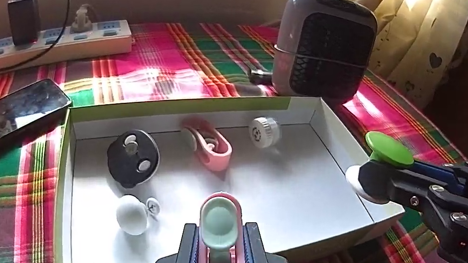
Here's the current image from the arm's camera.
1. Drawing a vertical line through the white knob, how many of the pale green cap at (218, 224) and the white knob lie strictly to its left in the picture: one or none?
none
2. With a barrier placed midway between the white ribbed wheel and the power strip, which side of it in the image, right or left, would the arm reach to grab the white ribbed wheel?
right
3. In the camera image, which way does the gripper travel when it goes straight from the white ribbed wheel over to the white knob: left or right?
left
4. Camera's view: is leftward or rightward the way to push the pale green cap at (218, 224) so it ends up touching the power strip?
leftward
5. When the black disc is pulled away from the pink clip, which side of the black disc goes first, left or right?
left
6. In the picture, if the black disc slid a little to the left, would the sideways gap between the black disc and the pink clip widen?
yes
